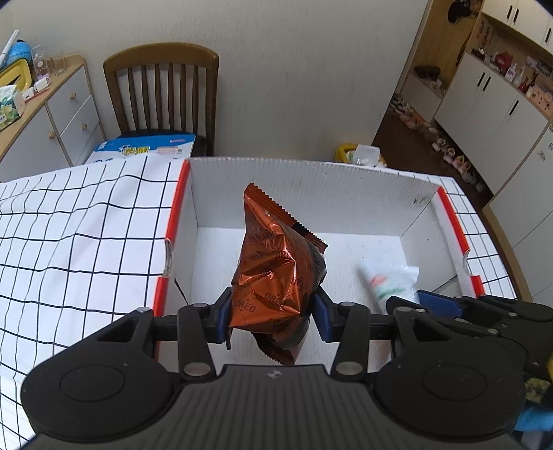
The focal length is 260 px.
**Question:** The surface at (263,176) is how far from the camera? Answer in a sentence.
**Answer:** Seen from the camera, the surface at (263,176) lies at a depth of 0.238 metres.

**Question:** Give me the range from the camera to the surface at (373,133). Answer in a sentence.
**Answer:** By my estimate, the surface at (373,133) is 1.143 metres from the camera.

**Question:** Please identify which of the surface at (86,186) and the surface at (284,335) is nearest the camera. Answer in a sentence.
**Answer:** For the surface at (86,186) versus the surface at (284,335), closer to the camera is the surface at (284,335).

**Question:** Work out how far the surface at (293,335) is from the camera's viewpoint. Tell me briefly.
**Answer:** The scene depth at the surface at (293,335) is 0.131 metres.

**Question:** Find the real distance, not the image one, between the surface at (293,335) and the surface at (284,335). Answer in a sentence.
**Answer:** In the real scene, the surface at (293,335) and the surface at (284,335) are separated by 0.007 metres, point to point.

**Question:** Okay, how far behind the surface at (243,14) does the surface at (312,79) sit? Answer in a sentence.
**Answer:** Compared with the surface at (243,14), the surface at (312,79) is farther from the lens by 0.255 metres.

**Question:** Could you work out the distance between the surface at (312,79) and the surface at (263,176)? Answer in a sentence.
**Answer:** Between the surface at (312,79) and the surface at (263,176), the distance is 0.852 metres.

